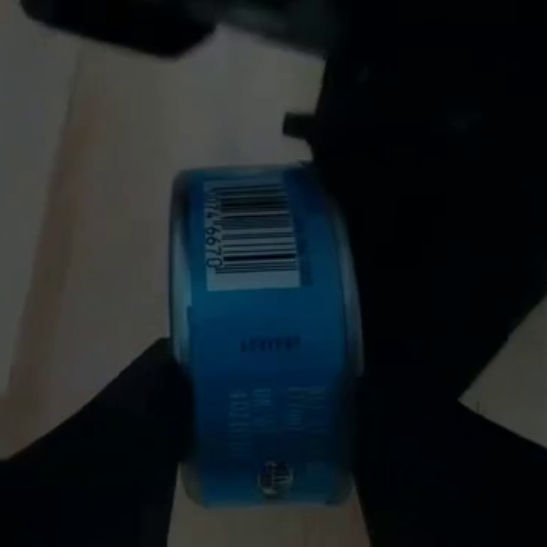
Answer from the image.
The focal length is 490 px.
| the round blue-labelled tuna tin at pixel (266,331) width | 3.4cm |
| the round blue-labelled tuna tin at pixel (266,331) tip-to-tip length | 6.7cm |
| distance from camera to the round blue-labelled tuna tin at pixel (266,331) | 8.8cm |
